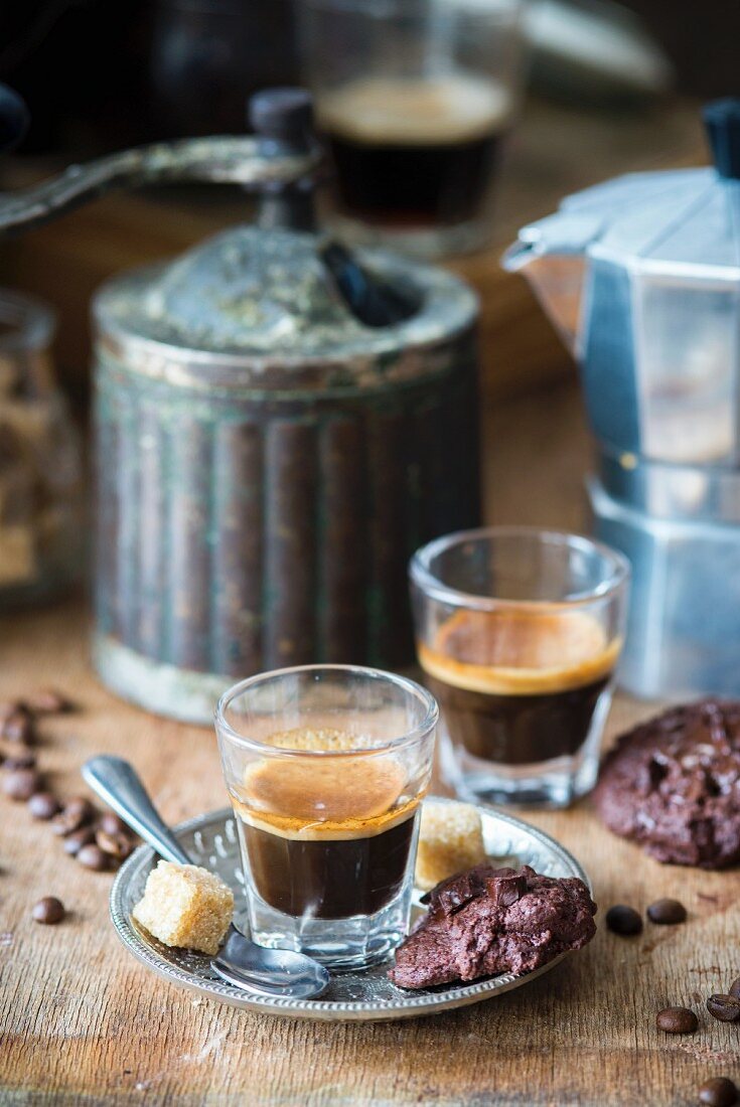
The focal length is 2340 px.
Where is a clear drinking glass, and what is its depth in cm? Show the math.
Location: (327, 805)
Edge pixels: (322, 665), (333, 966)
Apparent size = sqrt((333 - 322)^2 + (966 - 665)^2) = 301 px
Physical size: about 7.7 cm
Distance from the camera = focal length * physical size / apparent size = 2340 * 7.7 / 301 = 59.9 cm
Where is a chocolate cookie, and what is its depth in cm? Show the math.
Location: (493, 927)
Edge pixels: (396, 955), (591, 898)
Apparent size = sqrt((591 - 396)^2 + (955 - 898)^2) = 203 px
Physical size: about 5.1 cm
Distance from the camera = focal length * physical size / apparent size = 2340 * 5.1 / 203 = 58.8 cm
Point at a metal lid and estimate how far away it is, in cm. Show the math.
Location: (266, 313)
Edge pixels: (97, 317), (475, 310)
Apparent size = sqrt((475 - 97)^2 + (317 - 310)^2) = 378 px
Physical size: about 11.6 cm
Distance from the camera = focal length * physical size / apparent size = 2340 * 11.6 / 378 = 71.8 cm
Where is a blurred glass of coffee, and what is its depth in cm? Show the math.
Location: (520, 657)
Edge pixels: (512, 527), (527, 801)
Apparent size = sqrt((527 - 512)^2 + (801 - 527)^2) = 274 px
Physical size: about 8.1 cm
Distance from the camera = focal length * physical size / apparent size = 2340 * 8.1 / 274 = 69.2 cm
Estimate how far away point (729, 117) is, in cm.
69.3
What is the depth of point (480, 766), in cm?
69.7
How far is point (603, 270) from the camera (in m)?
0.708
